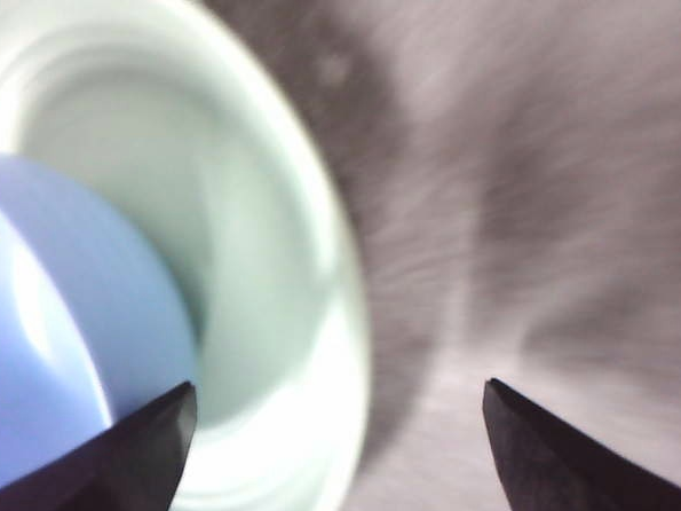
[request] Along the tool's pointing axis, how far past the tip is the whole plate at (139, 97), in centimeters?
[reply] The whole plate at (139, 97) is 6.4 cm ahead.
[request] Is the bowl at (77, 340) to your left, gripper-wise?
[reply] yes
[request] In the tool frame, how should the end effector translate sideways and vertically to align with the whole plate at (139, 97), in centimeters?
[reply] The alignment correction needed for the whole plate at (139, 97) in the gripper's own frame is 6.3 cm left and 6.5 cm up.
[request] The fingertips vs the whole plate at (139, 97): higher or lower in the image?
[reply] The fingertips are lower in the image.
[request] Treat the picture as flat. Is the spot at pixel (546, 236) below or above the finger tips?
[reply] The spot at pixel (546, 236) appears above the finger tips in the picture.
